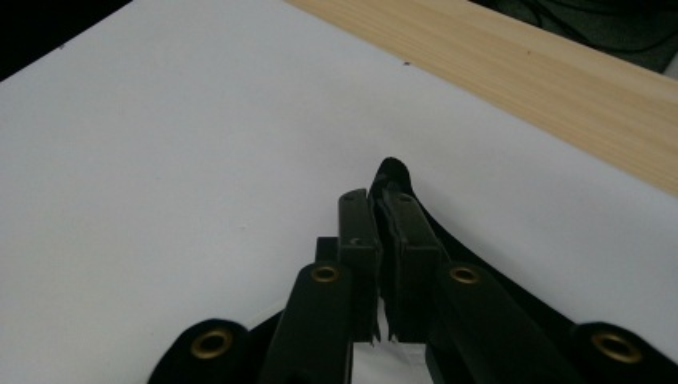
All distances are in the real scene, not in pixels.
Measured point to point, the point at (402,136) and the point at (39,112) are 22 centimeters apart.
The image puts the point at (402,136) at a depth of 17 centimeters.
The camera is separated from the point at (39,112) by 21 centimeters.
The nearer to the camera, of the point at (474,39) and the point at (266,132), is the point at (266,132).
Along the camera's viewing axis, the point at (422,252) is 7 centimeters out.
In the real scene, the point at (93,16) and the point at (307,100) are separated by 21 centimeters, point to point.
Comparing the point at (307,100) with the point at (93,16), the nearer to the camera is the point at (307,100).
The estimated distance from the point at (474,39) to the point at (266,132) is 16 centimeters.
